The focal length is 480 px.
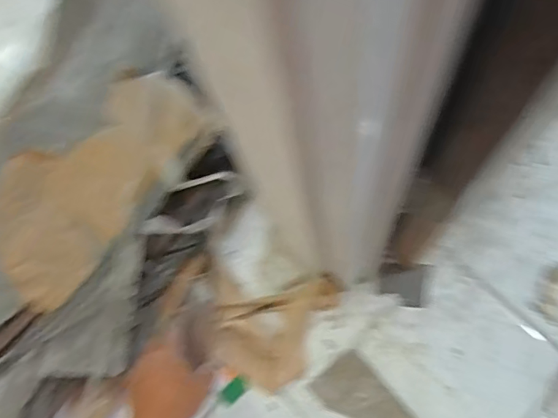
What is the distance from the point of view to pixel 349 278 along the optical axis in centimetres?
68.5

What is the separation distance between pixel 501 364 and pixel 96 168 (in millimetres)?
627

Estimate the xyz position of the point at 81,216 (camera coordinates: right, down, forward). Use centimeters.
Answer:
(-27.6, 0.8, 68.9)

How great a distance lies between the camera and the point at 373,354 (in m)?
0.668

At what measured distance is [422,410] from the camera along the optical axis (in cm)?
64.5

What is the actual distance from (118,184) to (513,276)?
0.577 metres

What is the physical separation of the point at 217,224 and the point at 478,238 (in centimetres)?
38.8

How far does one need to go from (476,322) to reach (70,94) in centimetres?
68.9

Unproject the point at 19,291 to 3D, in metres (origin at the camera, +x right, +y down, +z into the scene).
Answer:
(-0.343, 0.108, 0.668)

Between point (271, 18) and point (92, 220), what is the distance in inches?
22.67

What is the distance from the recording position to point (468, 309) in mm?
673

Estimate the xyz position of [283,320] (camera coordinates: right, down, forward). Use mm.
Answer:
(8, 156, 689)

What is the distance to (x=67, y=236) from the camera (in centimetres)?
68.4

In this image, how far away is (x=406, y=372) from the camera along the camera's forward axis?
66.0 centimetres

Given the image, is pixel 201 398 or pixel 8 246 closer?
pixel 201 398

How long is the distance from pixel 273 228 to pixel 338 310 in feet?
0.504

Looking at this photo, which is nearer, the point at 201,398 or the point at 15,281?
the point at 201,398

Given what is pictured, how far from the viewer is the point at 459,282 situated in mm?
685

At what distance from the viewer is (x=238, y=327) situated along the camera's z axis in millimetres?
685

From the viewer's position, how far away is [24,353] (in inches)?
25.99
